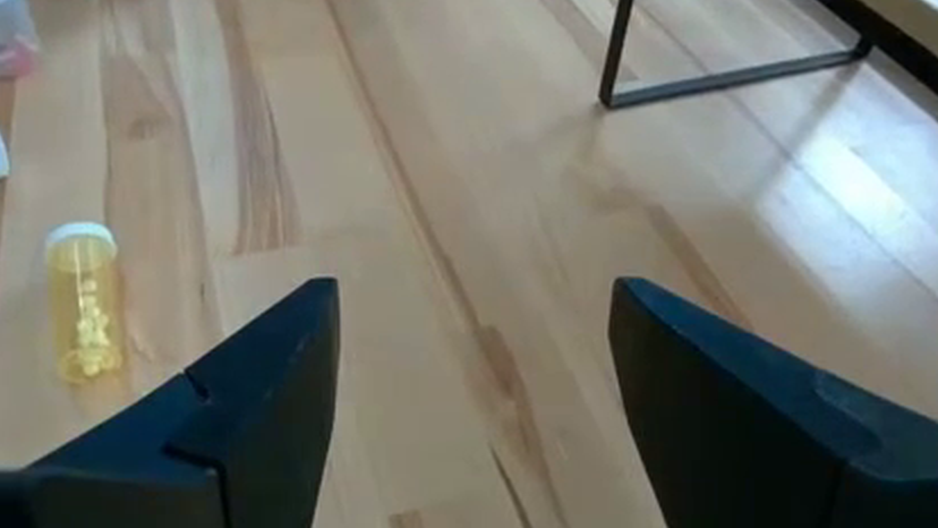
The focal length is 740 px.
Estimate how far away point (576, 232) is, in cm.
35.2
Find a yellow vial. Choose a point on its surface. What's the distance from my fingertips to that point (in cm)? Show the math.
Where the fingertips would meet: at (494, 314), depth ≈ 10.9 cm
Yellow vial: at (82, 284), depth ≈ 29.8 cm
Forward = object depth - fingertip depth = 29.8 - 10.9 = 18.9 cm
Right of the fingertips ≈ -14.9 cm
Down from the fingertips ≈ 2.1 cm
Distance = sqrt(forward^2 + right^2 + down^2) = sqrt(18.9^2 + (-14.9)^2 + 2.1^2) = 24.2 cm
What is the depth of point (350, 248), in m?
0.34
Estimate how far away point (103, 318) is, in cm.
29.6
